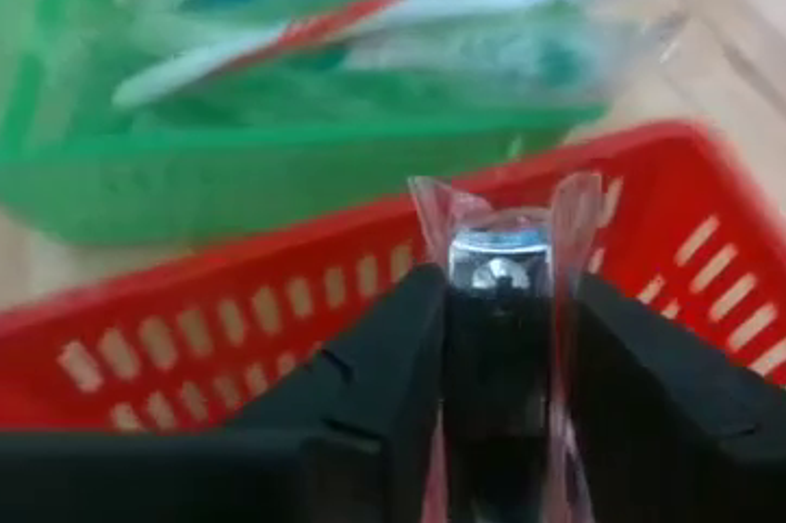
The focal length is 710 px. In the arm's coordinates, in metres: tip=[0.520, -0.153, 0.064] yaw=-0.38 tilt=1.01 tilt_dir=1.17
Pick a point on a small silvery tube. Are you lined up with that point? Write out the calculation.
Small silvery tube: pixel (500, 272)
Spot straight below the gripper: (513, 290)
Gap right in the picture ≈ -0.003 m
Gap up in the picture ≈ -0.004 m
Picture right, in the arm's axes = (cos(yaw), sin(yaw)) = (cos(-0.38), sin(-0.38)) = (0.929, -0.371)
Picture up, in the arm's axes = (-sin(yaw), cos(yaw)) = (0.371, 0.929)
Move = gap right · picture right + gap up · picture up = -0.003 · (0.929, -0.371) + (-0.004) · (0.371, 0.929) = (-0.004, -0.003) m
New position = tip + move = (0.520, -0.153) + (-0.004, -0.003) = (0.516, -0.156) m
Distance to move = √((-0.004)² + (-0.003)²) = 0.005 m
Lined up (within 0.02 m)? 0.005 < 0.02, so yes
